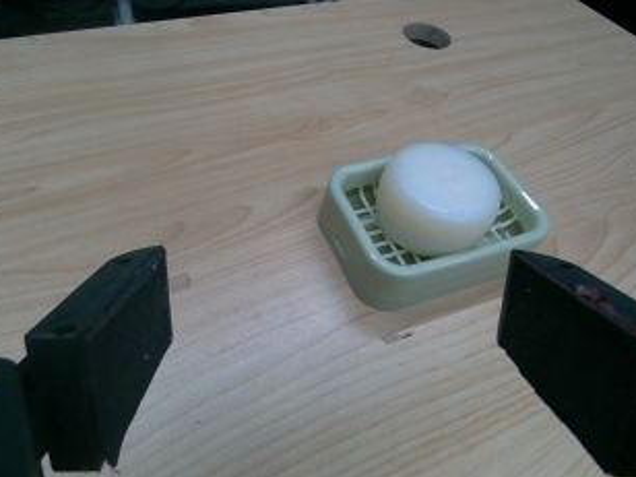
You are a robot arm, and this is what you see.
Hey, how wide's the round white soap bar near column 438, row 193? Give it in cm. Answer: roughly 6.2 cm
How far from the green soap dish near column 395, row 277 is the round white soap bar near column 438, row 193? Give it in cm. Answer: roughly 5.1 cm
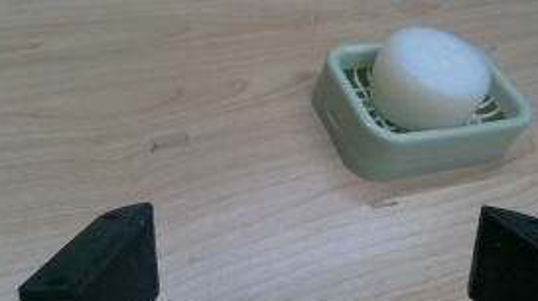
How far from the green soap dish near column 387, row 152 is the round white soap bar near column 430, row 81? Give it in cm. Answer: roughly 4.5 cm
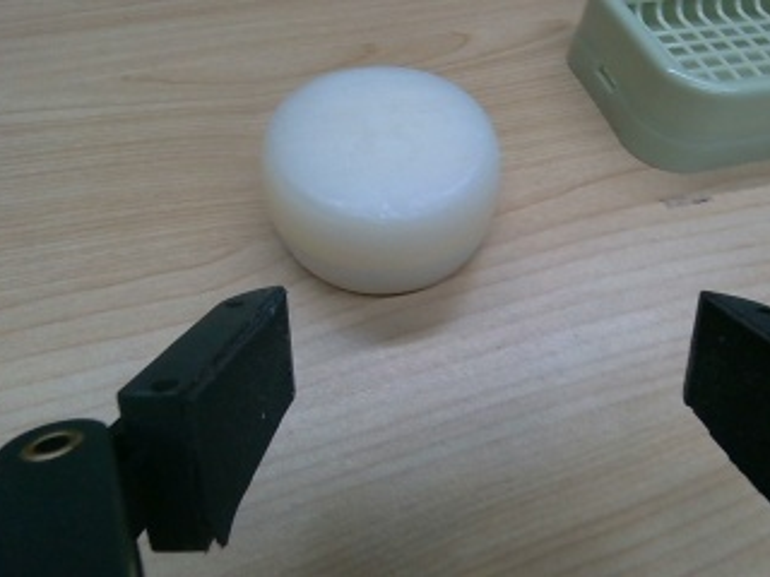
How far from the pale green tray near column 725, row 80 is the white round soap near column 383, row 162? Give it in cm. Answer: roughly 11.9 cm
